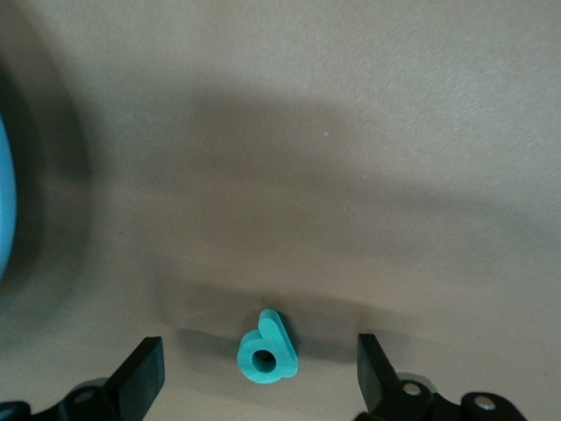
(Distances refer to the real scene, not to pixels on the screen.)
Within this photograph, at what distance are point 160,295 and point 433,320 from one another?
117 millimetres

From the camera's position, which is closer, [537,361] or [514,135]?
[514,135]

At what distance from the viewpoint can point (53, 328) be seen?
153mm

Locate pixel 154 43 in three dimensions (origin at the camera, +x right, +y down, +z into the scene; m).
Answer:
(-0.045, -0.060, 0.117)

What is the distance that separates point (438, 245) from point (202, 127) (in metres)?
0.10

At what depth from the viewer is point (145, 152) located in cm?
12.9

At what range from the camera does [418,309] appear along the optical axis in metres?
0.14

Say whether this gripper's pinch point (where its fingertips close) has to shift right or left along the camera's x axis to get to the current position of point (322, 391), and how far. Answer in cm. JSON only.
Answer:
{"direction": "right", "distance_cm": 2.8}

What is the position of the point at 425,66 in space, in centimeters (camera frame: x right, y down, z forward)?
(4.9, -5.1, 11.6)

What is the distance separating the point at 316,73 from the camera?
0.12 meters

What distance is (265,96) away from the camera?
0.397 ft

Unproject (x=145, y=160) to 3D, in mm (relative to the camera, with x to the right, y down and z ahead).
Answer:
(-52, -21, 129)

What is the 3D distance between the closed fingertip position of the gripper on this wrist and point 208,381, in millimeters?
30

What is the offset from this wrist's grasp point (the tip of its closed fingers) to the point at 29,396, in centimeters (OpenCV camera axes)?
(-11.4, 2.7, 0.2)

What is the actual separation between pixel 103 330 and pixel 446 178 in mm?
159

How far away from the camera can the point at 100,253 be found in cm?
14.2

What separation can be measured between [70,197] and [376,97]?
12.4cm

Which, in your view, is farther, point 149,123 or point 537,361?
point 537,361

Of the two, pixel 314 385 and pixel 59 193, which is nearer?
pixel 59 193

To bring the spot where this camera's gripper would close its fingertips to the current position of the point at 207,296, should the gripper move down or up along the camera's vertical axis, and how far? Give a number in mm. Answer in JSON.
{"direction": "up", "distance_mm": 27}

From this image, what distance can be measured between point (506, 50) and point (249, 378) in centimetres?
16.0

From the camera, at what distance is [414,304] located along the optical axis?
0.466ft

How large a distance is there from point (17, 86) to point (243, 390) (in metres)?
0.16

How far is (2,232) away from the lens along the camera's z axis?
0.11 meters

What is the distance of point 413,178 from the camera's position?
127mm
